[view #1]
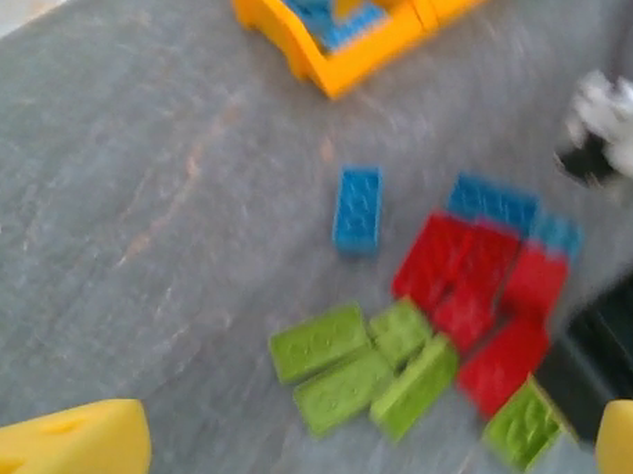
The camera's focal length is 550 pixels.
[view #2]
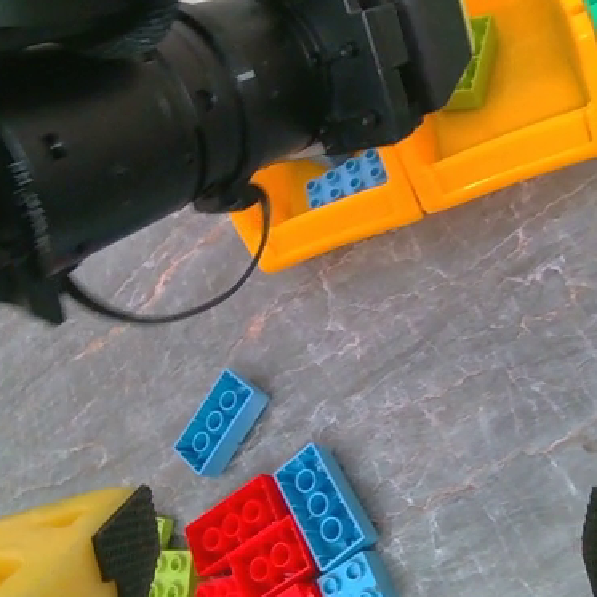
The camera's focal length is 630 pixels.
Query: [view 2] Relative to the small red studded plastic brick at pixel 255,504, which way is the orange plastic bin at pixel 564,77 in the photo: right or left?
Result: Right.
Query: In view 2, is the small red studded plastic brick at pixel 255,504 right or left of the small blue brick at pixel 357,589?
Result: Left.
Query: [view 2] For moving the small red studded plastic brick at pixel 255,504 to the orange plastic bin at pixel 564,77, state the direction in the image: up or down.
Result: Up.
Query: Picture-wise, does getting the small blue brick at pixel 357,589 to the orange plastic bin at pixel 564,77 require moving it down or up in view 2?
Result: Up.
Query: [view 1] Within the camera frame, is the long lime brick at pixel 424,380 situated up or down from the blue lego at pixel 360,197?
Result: Down.
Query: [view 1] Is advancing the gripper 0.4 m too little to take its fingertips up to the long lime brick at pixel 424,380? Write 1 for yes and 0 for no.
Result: 0
